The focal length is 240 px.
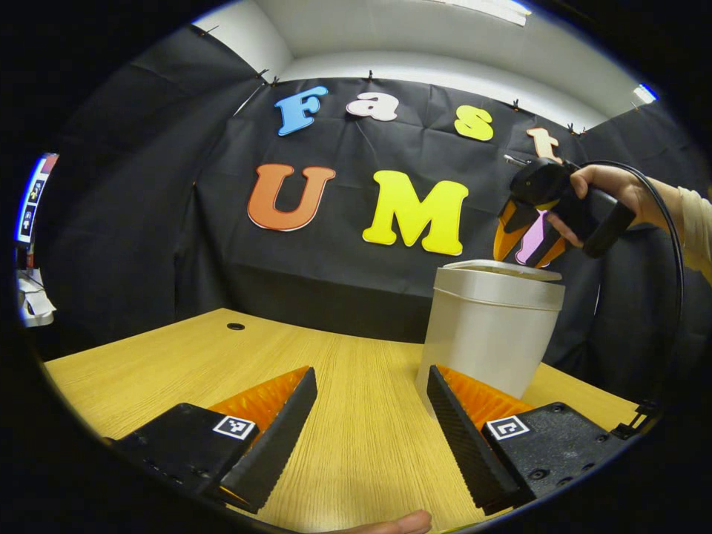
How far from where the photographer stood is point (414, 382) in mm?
406

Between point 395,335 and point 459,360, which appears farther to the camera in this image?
point 395,335

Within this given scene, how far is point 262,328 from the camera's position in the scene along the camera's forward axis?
59.3 cm

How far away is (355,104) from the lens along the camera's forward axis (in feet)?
2.603

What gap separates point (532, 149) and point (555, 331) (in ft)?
2.981

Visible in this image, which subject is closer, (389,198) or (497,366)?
(497,366)

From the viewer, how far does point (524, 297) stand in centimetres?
24.2

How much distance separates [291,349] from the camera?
49.2cm

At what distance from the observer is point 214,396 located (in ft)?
0.821

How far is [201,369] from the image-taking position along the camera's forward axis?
0.308m

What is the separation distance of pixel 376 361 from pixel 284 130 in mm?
998

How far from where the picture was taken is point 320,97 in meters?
0.802

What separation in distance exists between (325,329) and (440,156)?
80.6 centimetres

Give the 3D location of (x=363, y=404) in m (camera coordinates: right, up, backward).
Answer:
(0.007, -0.246, -0.316)

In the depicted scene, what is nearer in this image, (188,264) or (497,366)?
(497,366)

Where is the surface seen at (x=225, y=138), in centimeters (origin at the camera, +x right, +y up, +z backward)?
(-57.5, 62.5, -76.2)

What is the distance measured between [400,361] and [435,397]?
42.8 cm

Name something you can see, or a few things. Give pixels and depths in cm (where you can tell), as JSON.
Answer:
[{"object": "pale sleeve", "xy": [698, 226]}, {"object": "garbage bin", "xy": [492, 326], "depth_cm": 25.6}, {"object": "lid", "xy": [503, 268]}, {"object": "wooden bench", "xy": [202, 363], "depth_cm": 32.8}]
